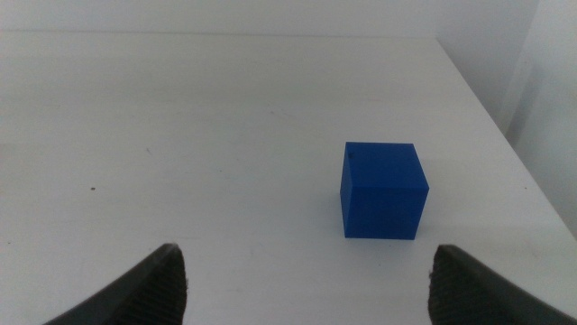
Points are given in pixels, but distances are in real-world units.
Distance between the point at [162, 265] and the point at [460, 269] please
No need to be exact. 7 centimetres
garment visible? no
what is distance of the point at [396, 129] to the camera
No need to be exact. 42 centimetres
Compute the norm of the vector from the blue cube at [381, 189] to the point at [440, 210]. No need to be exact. 9 centimetres
